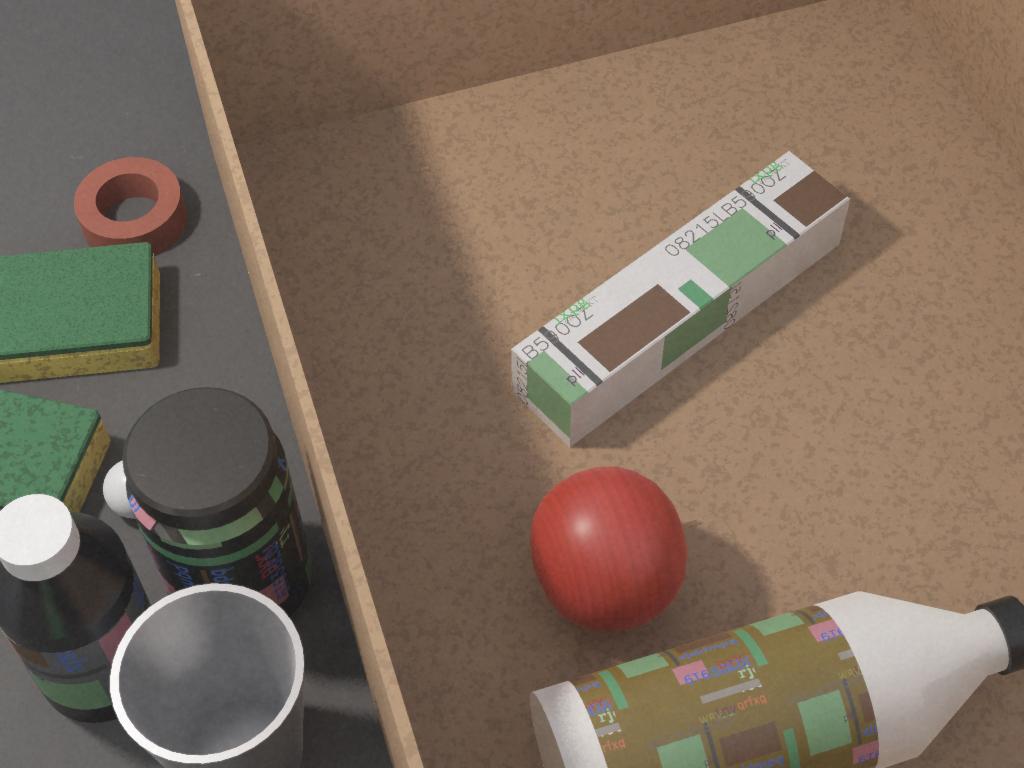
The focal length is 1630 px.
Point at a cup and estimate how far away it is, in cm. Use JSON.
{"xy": [212, 681], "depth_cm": 67.6}
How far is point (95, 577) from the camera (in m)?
0.623
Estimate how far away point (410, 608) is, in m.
0.715
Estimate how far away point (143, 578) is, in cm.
72.9
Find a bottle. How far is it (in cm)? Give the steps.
Location: (786, 690)
Opposite edges: (571, 679), (983, 679)
Apparent size = 983 − 571 = 412 px
Real size ≈ 16.5 cm
Distance = focal length × real size / apparent size = 1630 × 16.5 / 412 = 65.3 cm
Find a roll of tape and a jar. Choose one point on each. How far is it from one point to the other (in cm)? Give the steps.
Roll of tape: at (125, 186), depth ≈ 84.3 cm
Jar: at (217, 496), depth ≈ 62.1 cm
Difference in the image plane ≈ 17.0 cm
Depth difference = 84.3 − 62.1 = 22.2 cm
Total distance = √(difference in the image plane² + depth difference²) = √(17.0² + 22.2²) = 28.0 cm
